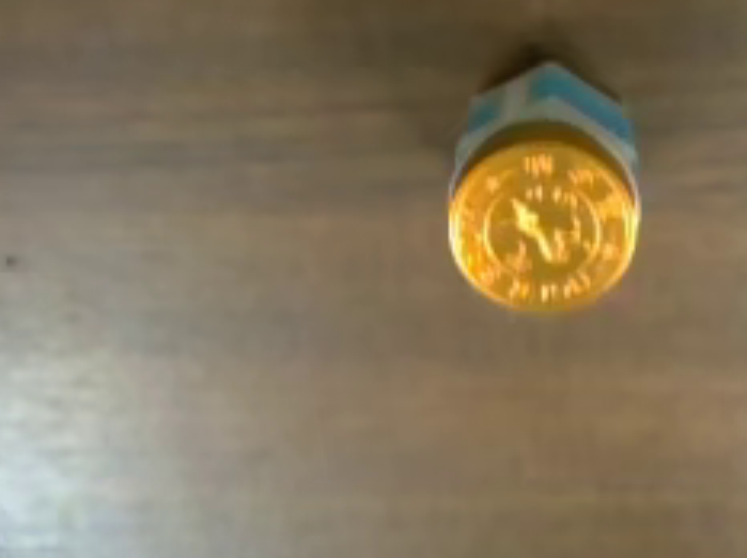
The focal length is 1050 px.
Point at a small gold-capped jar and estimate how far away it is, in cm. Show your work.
Location: (543, 197)
Endpoints: (450, 189), (636, 189)
Size in the image = 636 − 450 = 186 px
Actual size ≈ 3.8 cm
Depth = focal length × actual size ÷ size in the image = 1050 × 3.8 ÷ 186 = 21.5 cm
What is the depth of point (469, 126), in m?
0.238
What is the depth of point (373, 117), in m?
0.262
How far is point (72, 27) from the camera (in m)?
0.256
